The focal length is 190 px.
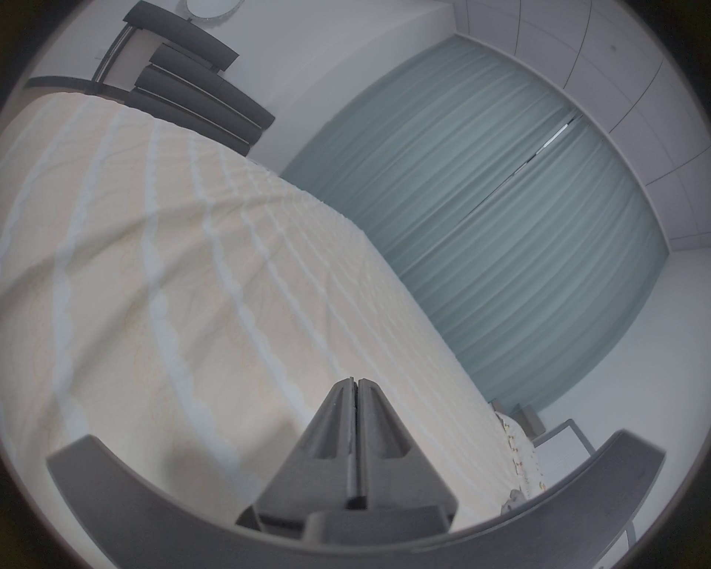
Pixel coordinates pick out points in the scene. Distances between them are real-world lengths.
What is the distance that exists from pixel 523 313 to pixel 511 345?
0.817 feet

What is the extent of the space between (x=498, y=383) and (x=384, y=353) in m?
1.49

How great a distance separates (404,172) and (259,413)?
170.6cm

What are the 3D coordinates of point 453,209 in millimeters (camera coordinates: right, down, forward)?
(738, -553, 1283)

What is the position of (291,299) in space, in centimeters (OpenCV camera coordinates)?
(-8.0, 2.0, 23.7)

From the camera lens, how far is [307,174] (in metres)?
1.77

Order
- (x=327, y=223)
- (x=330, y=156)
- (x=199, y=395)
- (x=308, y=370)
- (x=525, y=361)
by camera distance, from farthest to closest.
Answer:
1. (x=330, y=156)
2. (x=525, y=361)
3. (x=327, y=223)
4. (x=308, y=370)
5. (x=199, y=395)

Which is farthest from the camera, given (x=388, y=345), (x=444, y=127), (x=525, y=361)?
(x=444, y=127)

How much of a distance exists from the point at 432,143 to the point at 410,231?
0.80 metres

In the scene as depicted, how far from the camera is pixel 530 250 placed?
1.07m

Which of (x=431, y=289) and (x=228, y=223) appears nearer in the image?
(x=228, y=223)

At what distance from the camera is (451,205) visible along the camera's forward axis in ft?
4.22

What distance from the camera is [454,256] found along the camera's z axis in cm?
129.9

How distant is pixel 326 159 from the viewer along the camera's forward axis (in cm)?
167.8

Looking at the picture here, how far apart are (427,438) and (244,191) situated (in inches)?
20.77

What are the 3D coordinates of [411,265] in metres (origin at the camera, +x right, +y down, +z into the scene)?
(0.433, -0.138, 1.420)

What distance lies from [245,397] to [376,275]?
62.7cm

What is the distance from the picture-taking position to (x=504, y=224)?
114.5cm

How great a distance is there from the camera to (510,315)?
3.767 feet

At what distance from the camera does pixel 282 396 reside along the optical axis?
14.2cm

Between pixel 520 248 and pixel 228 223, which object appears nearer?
pixel 228 223

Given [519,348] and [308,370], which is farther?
[519,348]

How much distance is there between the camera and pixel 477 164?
118.3cm
